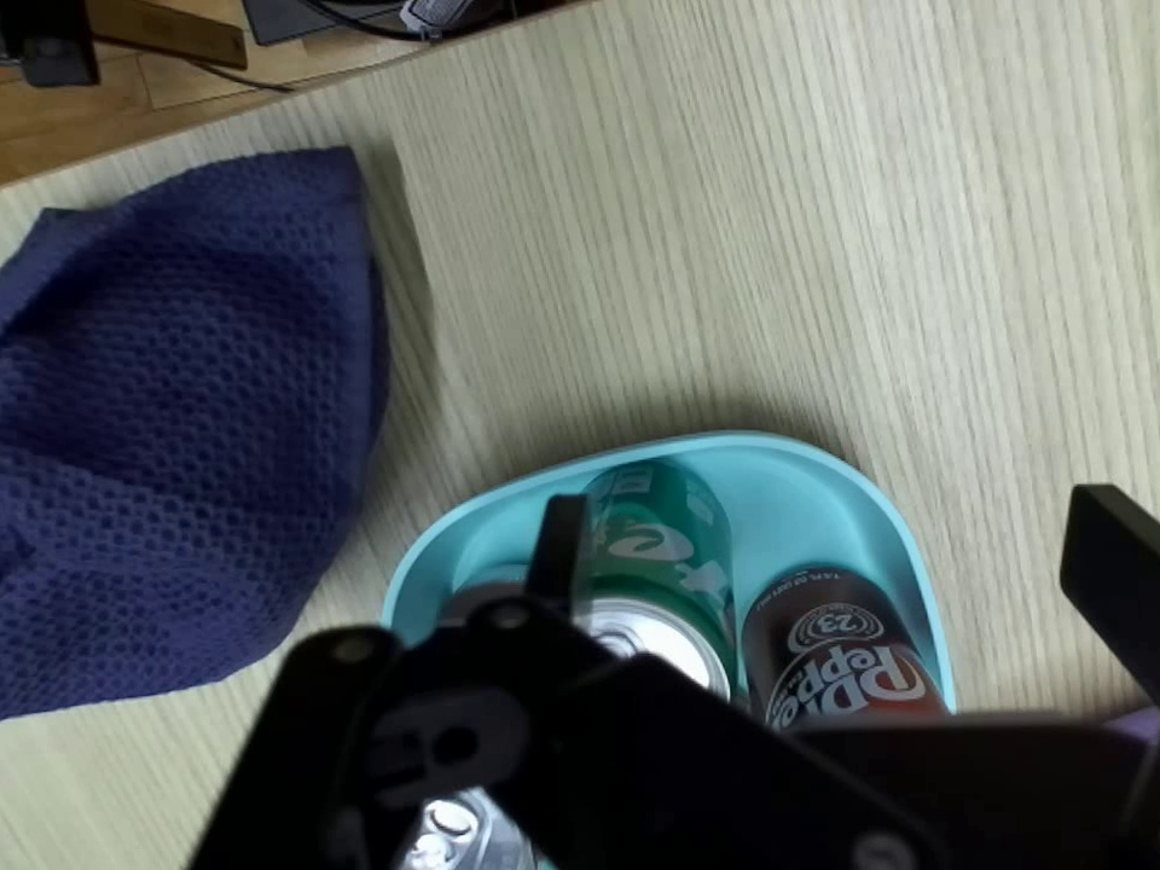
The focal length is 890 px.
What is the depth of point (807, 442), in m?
0.314
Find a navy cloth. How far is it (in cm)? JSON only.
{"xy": [109, 554], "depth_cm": 23.8}
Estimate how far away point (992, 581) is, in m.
0.328
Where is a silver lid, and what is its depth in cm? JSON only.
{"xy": [631, 626], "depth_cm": 20.7}
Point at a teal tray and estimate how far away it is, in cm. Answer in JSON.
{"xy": [813, 517], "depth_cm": 31.5}
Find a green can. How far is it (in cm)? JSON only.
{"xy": [657, 515], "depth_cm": 25.6}
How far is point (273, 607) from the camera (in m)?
0.270
